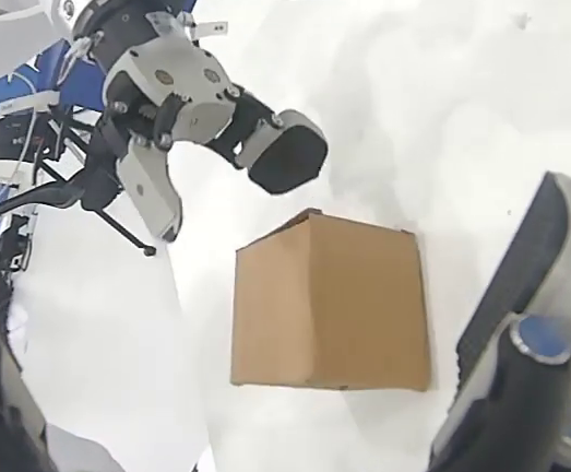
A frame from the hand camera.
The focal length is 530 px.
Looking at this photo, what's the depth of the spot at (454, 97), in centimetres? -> The spot at (454, 97) sits about 31.8 centimetres away.
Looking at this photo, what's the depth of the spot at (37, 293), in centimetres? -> The spot at (37, 293) sits about 431.2 centimetres away.
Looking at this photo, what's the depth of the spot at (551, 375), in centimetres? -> The spot at (551, 375) sits about 7.9 centimetres away.
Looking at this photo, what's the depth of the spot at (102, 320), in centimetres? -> The spot at (102, 320) sits about 293.3 centimetres away.
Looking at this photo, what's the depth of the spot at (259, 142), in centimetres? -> The spot at (259, 142) sits about 31.9 centimetres away.
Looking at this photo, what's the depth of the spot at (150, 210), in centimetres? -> The spot at (150, 210) sits about 27.2 centimetres away.
